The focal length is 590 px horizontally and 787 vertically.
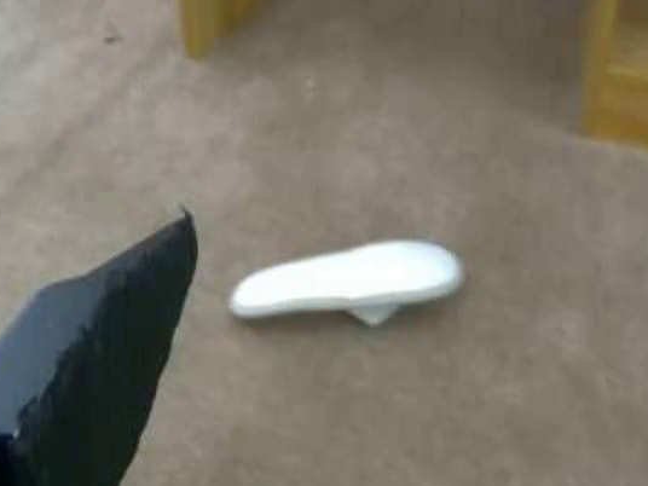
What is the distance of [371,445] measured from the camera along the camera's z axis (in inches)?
22.00

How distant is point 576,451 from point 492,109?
503mm

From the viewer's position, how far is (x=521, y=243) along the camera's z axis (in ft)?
2.375

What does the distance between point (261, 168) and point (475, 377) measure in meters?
0.398

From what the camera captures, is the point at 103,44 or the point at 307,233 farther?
the point at 103,44

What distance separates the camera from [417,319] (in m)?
0.654

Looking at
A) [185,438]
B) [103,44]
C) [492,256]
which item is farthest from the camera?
[103,44]

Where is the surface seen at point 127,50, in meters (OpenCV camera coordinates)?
(-0.351, -0.263, 1.105)

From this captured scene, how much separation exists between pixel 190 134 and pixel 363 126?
26.2cm

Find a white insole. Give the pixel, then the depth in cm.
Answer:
[347,279], 64.4 cm

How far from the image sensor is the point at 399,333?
2.111 ft

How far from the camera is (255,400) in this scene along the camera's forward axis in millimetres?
601

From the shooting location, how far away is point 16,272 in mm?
740

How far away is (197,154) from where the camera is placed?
0.881 metres

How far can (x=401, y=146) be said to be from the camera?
874 millimetres

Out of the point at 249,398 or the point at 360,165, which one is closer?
the point at 249,398

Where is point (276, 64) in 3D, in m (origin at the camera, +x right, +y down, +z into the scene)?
(-0.081, -0.236, 1.049)

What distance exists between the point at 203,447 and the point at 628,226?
56.2 cm
